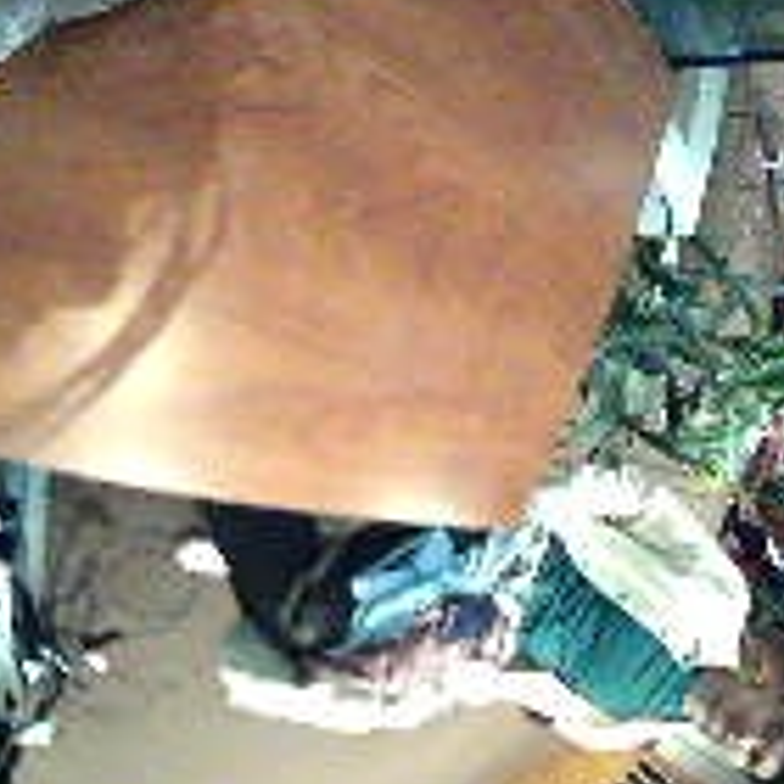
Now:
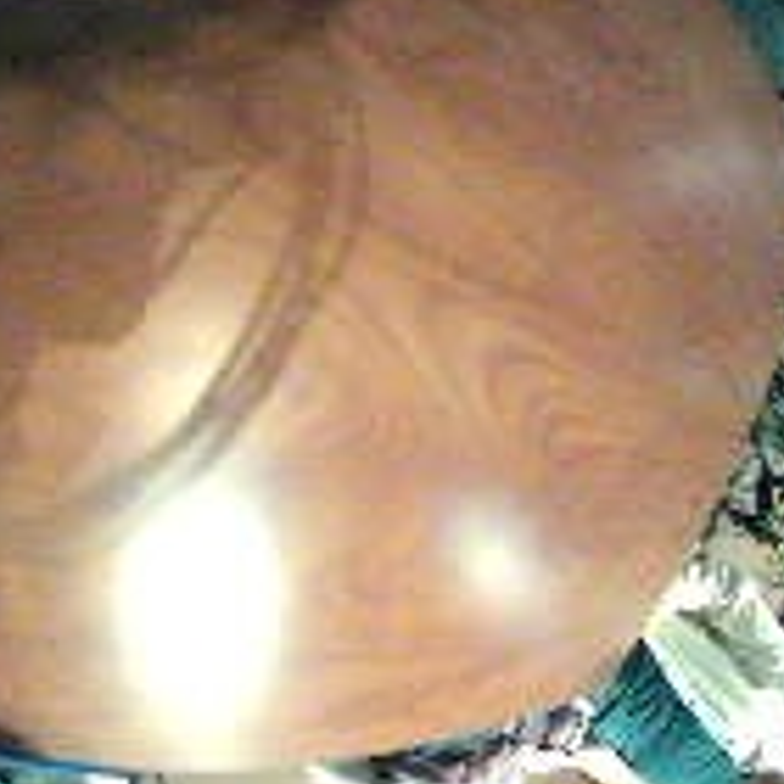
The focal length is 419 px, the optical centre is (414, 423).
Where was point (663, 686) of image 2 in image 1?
[589, 587]
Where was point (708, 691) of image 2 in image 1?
[636, 587]
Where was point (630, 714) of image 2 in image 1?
[561, 621]
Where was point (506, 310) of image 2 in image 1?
[376, 54]
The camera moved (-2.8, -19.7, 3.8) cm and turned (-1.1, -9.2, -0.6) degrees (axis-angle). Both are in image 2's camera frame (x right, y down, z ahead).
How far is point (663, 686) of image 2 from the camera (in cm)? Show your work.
Match in image 1: (589, 587)
Lens distortion: too large to triangulate
Depth ≈ 66.1 cm
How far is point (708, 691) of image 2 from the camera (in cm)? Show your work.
Match in image 1: (636, 587)
Lens distortion: too large to triangulate
Depth ≈ 59.1 cm
